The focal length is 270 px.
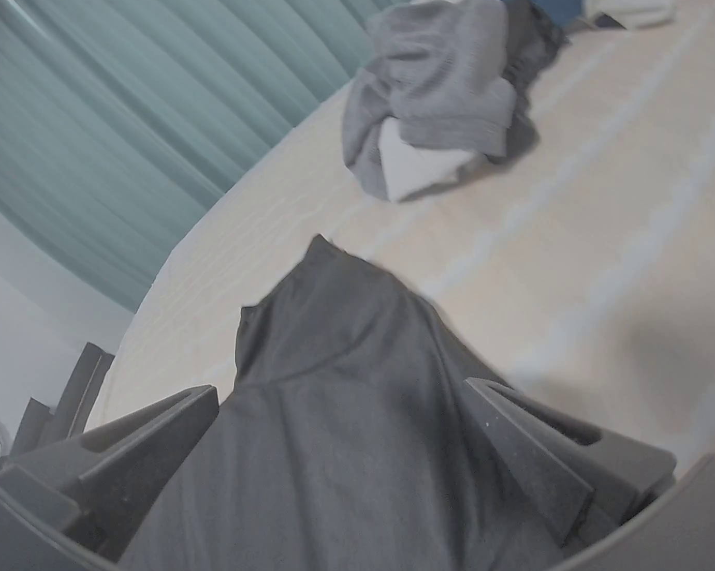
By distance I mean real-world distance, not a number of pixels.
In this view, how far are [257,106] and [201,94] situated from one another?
0.993 feet

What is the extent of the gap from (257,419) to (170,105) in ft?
5.110

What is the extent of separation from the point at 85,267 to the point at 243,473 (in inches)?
101.25

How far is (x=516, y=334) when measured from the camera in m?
0.134

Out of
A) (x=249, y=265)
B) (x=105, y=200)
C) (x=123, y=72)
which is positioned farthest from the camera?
(x=105, y=200)

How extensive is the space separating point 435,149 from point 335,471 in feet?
0.775

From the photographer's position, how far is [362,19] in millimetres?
885

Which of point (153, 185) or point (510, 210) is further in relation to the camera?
point (153, 185)

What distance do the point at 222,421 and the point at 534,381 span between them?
0.259m

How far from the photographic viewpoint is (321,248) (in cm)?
26.9

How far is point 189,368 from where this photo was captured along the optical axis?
0.361 meters

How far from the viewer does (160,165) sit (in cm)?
120.0

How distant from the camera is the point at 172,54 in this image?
81.0 centimetres

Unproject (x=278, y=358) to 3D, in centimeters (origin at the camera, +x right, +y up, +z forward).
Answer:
(-6.7, -6.4, 22.5)

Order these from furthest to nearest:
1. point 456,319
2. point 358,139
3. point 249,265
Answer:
point 249,265 > point 358,139 > point 456,319

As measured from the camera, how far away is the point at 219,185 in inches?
53.75

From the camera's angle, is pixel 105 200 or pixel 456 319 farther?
pixel 105 200

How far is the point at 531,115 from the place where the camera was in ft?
0.659

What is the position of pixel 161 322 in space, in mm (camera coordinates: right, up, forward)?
(-534, -115, 629)

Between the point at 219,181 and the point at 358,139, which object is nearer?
the point at 358,139

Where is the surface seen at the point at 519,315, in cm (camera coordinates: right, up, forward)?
(8.9, -1.8, 13.8)

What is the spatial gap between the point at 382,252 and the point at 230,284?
12.44 inches

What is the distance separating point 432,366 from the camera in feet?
0.492
